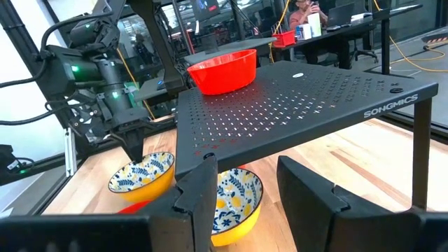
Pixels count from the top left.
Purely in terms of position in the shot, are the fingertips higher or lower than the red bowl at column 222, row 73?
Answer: lower
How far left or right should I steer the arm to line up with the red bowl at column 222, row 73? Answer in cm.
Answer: left by 1.5
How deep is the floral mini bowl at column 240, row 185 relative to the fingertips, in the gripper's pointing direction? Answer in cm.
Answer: 18.4
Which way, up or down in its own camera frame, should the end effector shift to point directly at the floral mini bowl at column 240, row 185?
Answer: down
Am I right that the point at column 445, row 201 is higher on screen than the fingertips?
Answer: no
